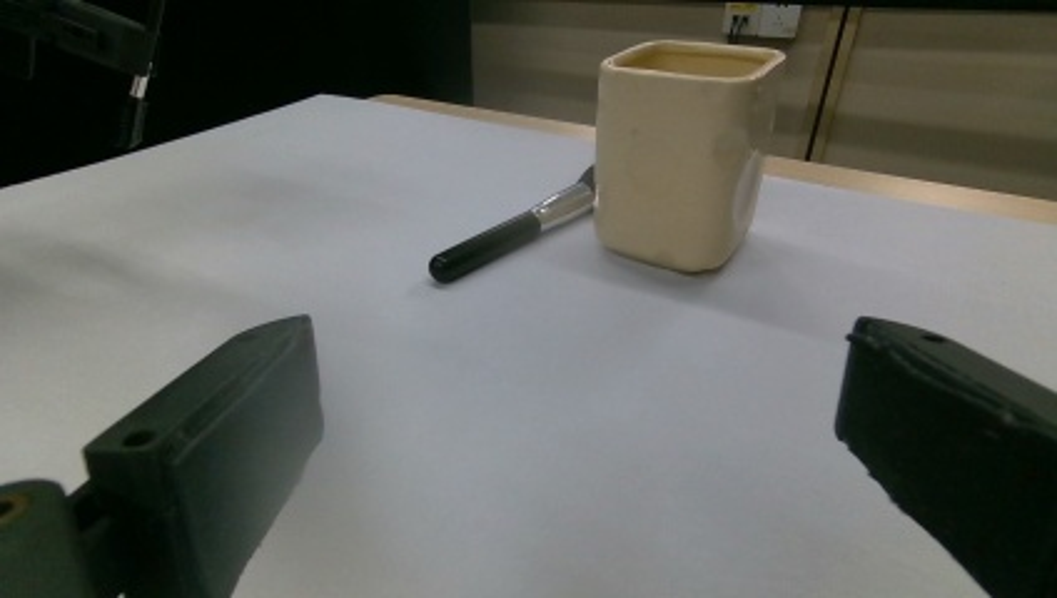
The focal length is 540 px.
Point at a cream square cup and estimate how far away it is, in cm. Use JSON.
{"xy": [684, 123], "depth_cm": 26.0}
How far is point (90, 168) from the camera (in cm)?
49.8
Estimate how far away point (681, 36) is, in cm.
141.9
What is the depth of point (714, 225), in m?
0.287
